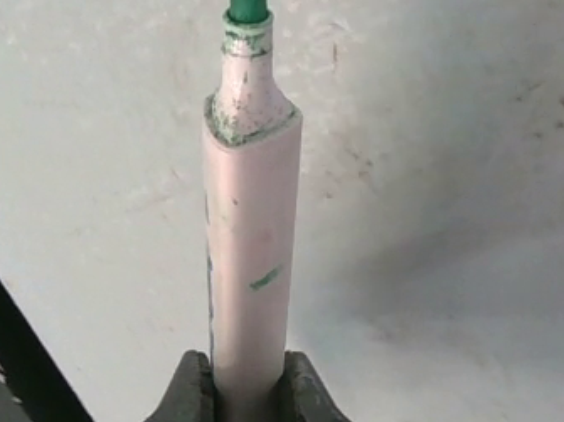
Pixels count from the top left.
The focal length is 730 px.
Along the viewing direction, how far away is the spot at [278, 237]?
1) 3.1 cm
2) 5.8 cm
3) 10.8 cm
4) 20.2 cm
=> 3)
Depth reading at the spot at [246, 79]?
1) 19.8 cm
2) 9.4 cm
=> 2)
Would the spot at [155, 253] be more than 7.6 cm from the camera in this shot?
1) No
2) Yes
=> 2)
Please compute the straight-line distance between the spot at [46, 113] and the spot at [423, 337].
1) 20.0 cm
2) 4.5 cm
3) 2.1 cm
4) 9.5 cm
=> 4)
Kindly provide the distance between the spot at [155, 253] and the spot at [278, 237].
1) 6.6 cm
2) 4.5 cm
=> 1)
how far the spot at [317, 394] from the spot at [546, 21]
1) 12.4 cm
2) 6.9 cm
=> 2)
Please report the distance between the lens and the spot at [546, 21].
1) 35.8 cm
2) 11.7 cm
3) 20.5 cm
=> 2)
